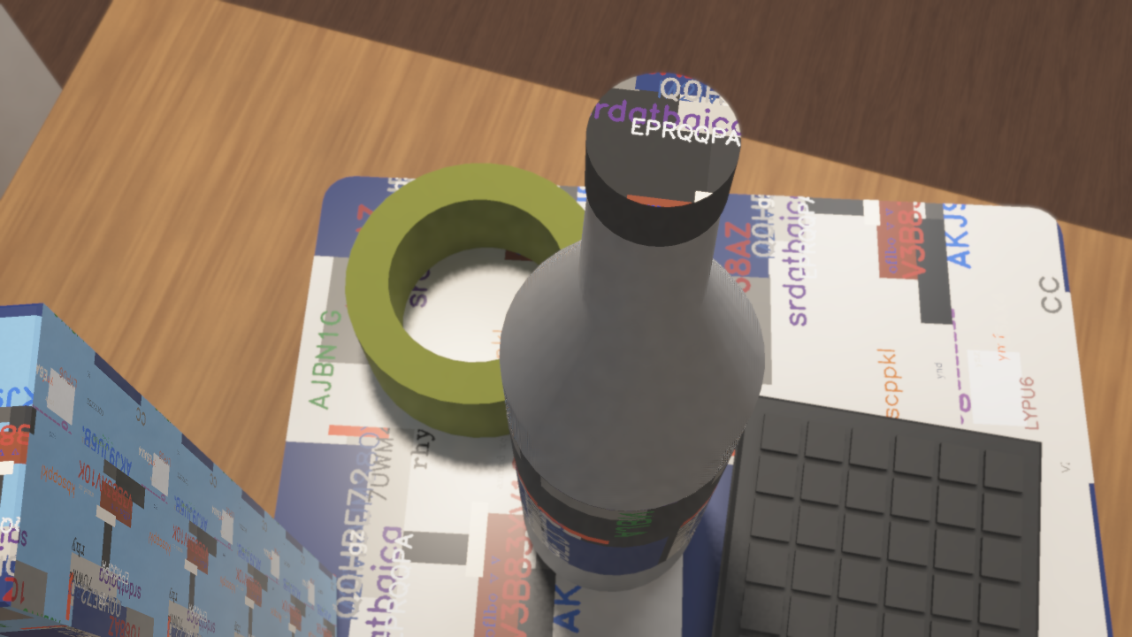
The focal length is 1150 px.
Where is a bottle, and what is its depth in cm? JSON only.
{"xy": [633, 344], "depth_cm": 27.6}
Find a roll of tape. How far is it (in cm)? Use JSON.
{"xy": [424, 241], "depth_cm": 51.6}
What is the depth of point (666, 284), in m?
0.249
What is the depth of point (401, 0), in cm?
175.5
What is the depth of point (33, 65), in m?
0.752
